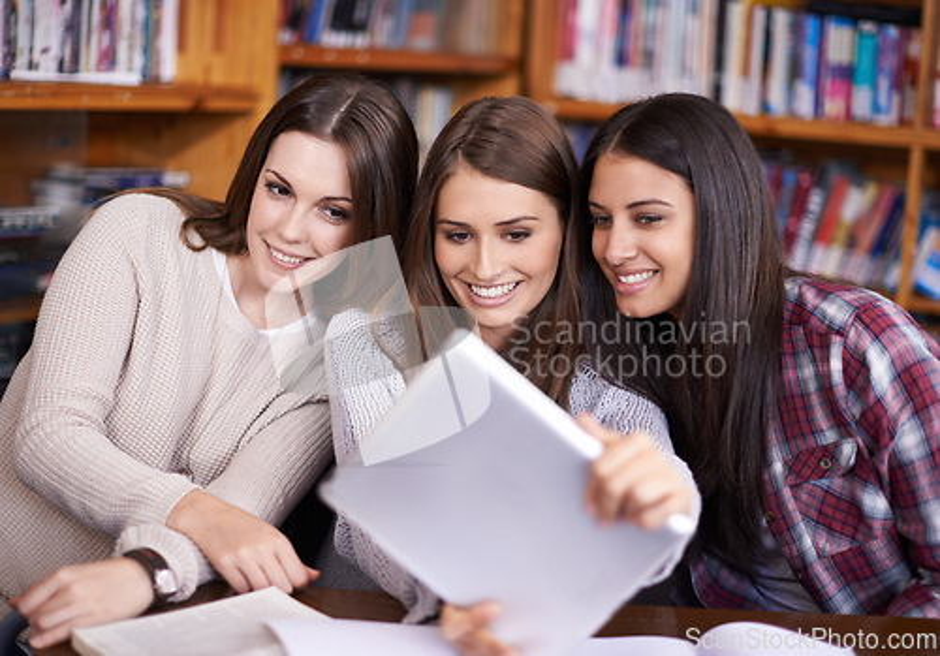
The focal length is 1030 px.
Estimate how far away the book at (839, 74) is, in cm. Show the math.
Edge pixels: (839, 16), (833, 120)
Real size ≈ 27.9 cm
Size in the image = √((839 - 833)² + (120 - 16)²) = 104 px
Distance = focal length × real size / size in the image = 1030 × 27.9 / 104 = 276.3 cm
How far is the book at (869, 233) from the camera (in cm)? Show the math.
Edge pixels: (889, 184), (846, 279)
Real size ≈ 28.6 cm
Size in the image = √((889 - 846)² + (279 - 184)²) = 104 px
Distance = focal length × real size / size in the image = 1030 × 28.6 / 104 = 283.2 cm
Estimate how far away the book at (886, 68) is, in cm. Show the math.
Edge pixels: (893, 24), (886, 125)
Real size ≈ 27.0 cm
Size in the image = √((893 - 886)² + (125 - 24)²) = 101 px
Distance = focal length × real size / size in the image = 1030 × 27.0 / 101 = 275.3 cm
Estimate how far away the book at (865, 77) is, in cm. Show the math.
Edge pixels: (868, 21), (860, 121)
Real size ≈ 27.0 cm
Size in the image = √((868 - 860)² + (121 - 21)²) = 100 px
Distance = focal length × real size / size in the image = 1030 × 27.0 / 100 = 278.1 cm
